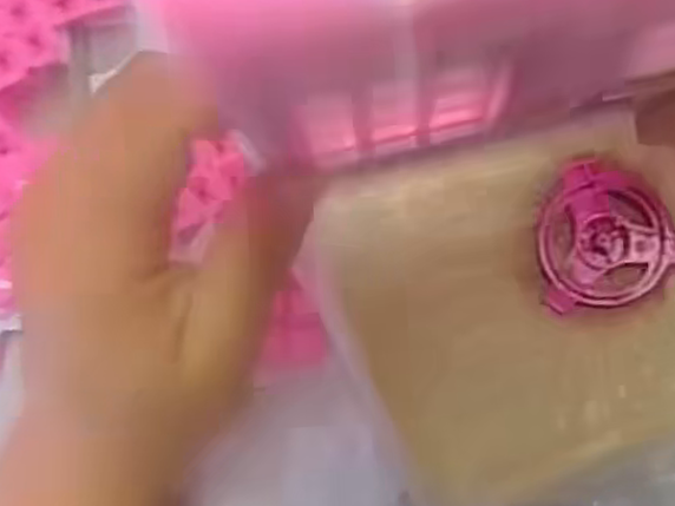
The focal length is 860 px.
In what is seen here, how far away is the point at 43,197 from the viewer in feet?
0.73

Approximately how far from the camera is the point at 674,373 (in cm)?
29.9

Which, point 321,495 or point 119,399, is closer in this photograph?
point 119,399

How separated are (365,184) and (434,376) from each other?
76mm

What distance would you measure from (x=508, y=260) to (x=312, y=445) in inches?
4.38

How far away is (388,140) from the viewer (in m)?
0.23

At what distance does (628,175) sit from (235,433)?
188mm

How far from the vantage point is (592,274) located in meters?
0.31

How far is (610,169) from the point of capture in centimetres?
31.4

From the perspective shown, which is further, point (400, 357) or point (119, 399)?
point (400, 357)

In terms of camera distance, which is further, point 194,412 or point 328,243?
point 328,243

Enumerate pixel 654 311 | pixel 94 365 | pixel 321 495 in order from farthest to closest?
pixel 321 495 → pixel 654 311 → pixel 94 365

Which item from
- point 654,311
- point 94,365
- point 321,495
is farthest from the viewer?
point 321,495

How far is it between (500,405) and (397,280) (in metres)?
0.06

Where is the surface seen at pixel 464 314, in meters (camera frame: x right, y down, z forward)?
(0.047, 0.023, 0.315)

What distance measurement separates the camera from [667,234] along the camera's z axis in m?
0.31

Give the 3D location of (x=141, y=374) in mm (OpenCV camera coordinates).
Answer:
(-50, 31, 228)

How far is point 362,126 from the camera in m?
0.22

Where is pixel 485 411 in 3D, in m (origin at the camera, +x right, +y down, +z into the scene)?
(0.054, 0.057, 0.306)

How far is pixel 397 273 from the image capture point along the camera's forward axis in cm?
31.9

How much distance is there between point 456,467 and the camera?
303 mm

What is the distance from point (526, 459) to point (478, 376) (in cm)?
3.4
